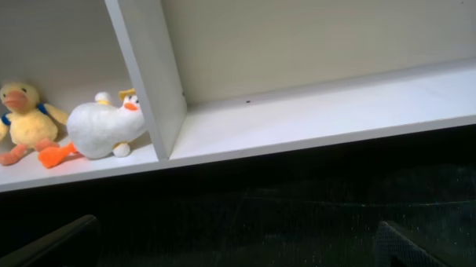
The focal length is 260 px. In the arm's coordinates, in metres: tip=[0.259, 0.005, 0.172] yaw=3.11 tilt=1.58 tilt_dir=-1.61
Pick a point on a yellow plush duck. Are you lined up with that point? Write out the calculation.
Yellow plush duck: at (31, 126)
Spot straight below the gripper: below the image
Offset right in the image ≈ -0.328 m
Offset up in the image ≈ 0.304 m
Image right, in the arm's axes = (cos(yaw), sin(yaw)) = (cos(3.11), sin(3.11)) = (-1.000, 0.032)
Image up, in the arm's axes = (-sin(yaw), cos(yaw)) = (-0.032, -1.000)
Move = offset right * image right + offset up * image up = -0.328 * (-1.000, 0.032) + 0.304 * (-0.032, -1.000) = (0.318, -0.314) m
Target = tip + move = (0.259, 0.005) + (0.318, -0.314) = (0.577, -0.309) m
Distance to move = sqrt(0.318^2 + (-0.314)^2) = 0.447 m
Lined up (within 0.02 m)? 0.447 >= 0.02, so no
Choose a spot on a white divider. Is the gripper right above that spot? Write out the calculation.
White divider: at (136, 15)
Spot straight below the gripper: below the image
Offset right in the image ≈ -0.084 m
Offset up in the image ≈ 0.241 m
Image right, in the arm's axes = (cos(yaw), sin(yaw)) = (cos(3.11), sin(3.11)) = (-1.000, 0.032)
Image up, in the arm's axes = (-sin(yaw), cos(yaw)) = (-0.032, -1.000)
Move = offset right * image right + offset up * image up = -0.084 * (-1.000, 0.032) + 0.241 * (-0.032, -1.000) = (0.076, -0.244) m
Target = tip + move = (0.259, 0.005) + (0.076, -0.244) = (0.335, -0.239) m
Distance to move = sqrt(0.076^2 + (-0.244)^2) = 0.256 m
Lined up (within 0.02 m)? 0.256 >= 0.02, so no
